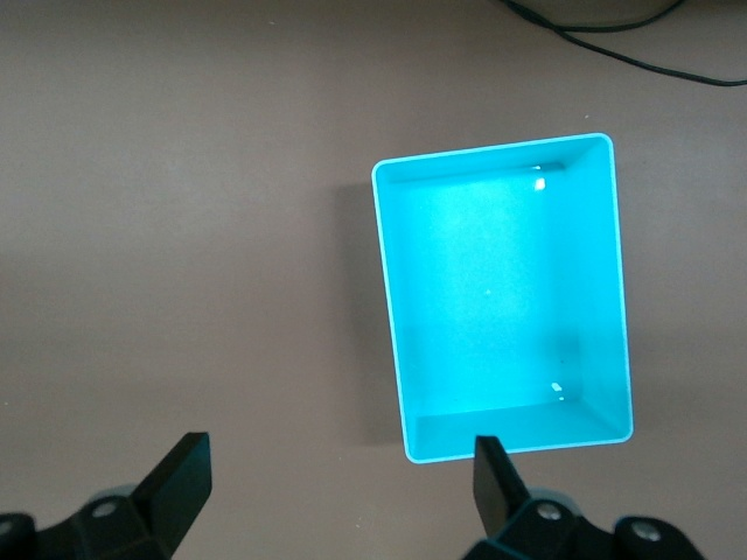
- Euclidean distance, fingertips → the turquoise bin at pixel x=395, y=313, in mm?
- 326 millimetres
